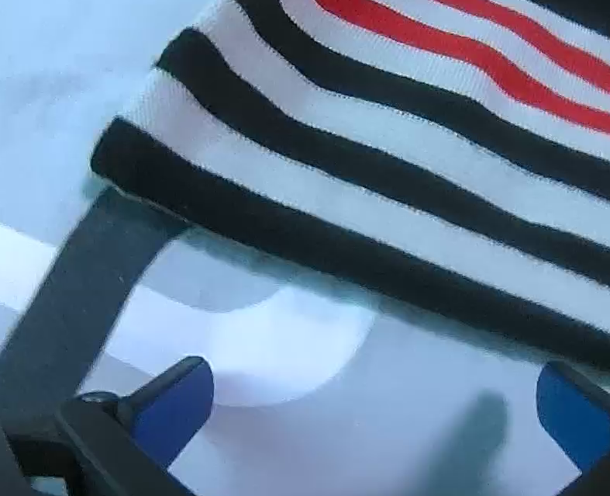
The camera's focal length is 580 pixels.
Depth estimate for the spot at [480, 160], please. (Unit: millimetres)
Approx. 185 mm

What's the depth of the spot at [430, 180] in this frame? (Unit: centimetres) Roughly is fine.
Approx. 18 cm

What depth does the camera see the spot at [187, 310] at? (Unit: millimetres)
Approx. 157 mm

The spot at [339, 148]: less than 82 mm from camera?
No

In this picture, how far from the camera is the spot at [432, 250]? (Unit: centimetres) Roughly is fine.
Approx. 17 cm

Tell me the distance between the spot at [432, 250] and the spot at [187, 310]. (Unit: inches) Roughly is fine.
Approx. 3 in

